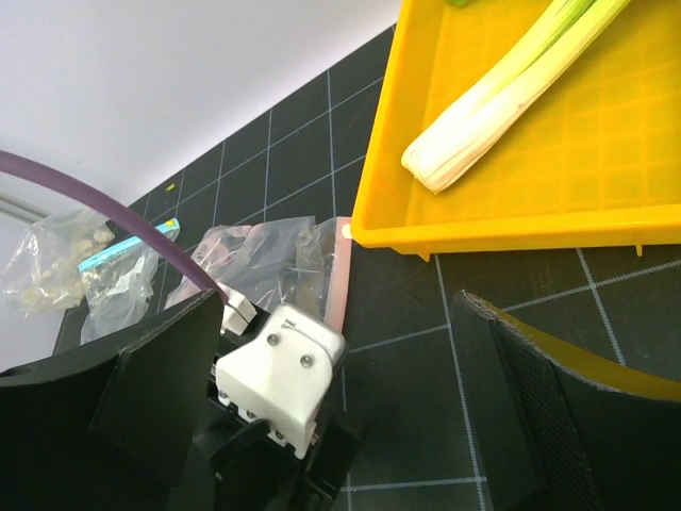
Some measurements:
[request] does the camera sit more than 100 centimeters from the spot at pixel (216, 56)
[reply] no
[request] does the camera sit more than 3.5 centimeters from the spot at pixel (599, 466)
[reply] yes
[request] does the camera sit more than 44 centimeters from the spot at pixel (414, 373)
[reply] no
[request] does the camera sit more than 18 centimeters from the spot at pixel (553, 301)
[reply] yes
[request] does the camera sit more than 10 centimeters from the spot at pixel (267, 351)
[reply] yes
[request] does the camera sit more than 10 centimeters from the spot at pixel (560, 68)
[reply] yes
